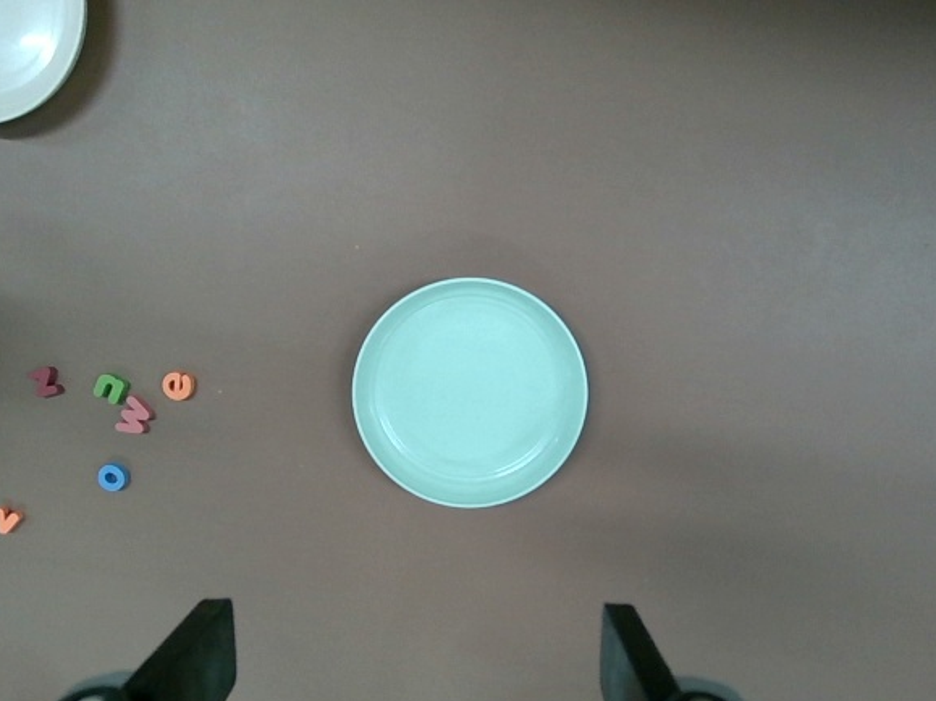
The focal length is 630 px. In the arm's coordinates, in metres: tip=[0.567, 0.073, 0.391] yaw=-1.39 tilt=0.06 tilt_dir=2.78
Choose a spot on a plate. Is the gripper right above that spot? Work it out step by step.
Plate: pixel (469, 378)
Going straight down, the gripper lands at: (461, 384)
Error right in the picture ≈ 0.006 m
Error up in the picture ≈ 0.005 m
Picture right, in the arm's axes = (cos(yaw), sin(yaw)) = (cos(-1.39), sin(-1.39)) = (0.180, -0.984)
Picture up, in the arm's axes = (-sin(yaw), cos(yaw)) = (0.984, 0.180)
Move = error right · picture right + error up · picture up = 0.006 · (0.180, -0.984) + 0.005 · (0.984, 0.180) = (0.006, -0.005) m
Target = tip + move = (0.567, 0.073) + (0.006, -0.005) = (0.573, 0.068) m
Length of the move = √(0.006² + (-0.005)²) = 0.008 m
Lined up (within 0.02 m)? 0.008 < 0.02, so yes
